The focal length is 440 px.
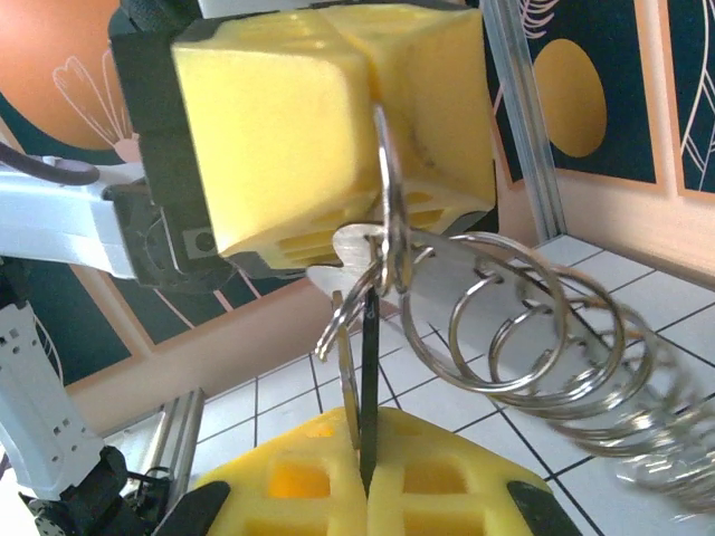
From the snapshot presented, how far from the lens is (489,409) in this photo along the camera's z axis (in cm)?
50.1

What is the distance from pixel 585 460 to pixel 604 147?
0.450m

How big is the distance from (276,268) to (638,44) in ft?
1.993

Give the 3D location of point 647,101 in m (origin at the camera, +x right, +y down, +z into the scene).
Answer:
(0.353, -0.209, 0.531)

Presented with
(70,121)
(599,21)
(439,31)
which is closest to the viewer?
(439,31)

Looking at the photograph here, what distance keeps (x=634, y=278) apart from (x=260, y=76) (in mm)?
676

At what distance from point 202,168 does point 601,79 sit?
26.35 inches

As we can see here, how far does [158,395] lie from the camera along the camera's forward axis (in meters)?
0.796

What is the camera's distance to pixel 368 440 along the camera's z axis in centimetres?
7.3

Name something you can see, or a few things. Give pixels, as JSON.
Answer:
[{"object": "silver key", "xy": [344, 352]}, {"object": "thin silvery keyring", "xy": [388, 184]}, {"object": "dark-bladed key", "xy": [365, 374]}]

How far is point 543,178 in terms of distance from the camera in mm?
788

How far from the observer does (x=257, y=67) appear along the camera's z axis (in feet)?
0.183

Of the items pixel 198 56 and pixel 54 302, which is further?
pixel 54 302

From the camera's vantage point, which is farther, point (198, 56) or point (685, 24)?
point (685, 24)

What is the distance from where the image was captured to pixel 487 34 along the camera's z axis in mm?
714

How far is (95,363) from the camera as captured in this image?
2.484 ft

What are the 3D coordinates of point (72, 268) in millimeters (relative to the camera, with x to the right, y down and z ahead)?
(-457, -7, 701)

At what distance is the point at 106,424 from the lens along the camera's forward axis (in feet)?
2.608
